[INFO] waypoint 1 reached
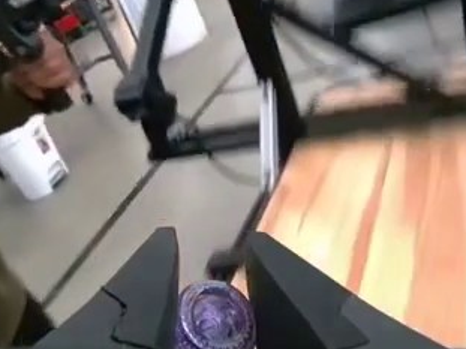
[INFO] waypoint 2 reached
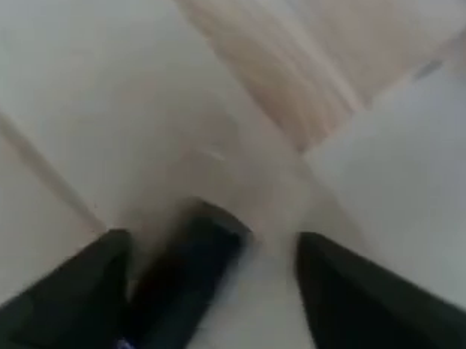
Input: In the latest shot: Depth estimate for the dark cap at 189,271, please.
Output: 96 mm
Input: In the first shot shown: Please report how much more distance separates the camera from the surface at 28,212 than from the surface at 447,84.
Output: 2222 mm
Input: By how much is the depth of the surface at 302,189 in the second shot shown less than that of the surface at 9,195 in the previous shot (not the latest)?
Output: 3260 mm
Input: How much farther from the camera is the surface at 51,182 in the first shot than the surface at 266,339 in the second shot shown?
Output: 2903 mm
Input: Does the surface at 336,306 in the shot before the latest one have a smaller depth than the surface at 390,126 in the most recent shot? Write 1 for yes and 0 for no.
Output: 1
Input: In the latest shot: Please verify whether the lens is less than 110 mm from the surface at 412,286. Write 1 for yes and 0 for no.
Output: 1
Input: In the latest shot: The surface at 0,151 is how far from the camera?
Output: 93 mm
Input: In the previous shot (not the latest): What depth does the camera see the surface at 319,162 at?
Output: 741 mm
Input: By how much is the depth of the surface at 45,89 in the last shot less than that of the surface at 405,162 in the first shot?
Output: 577 mm
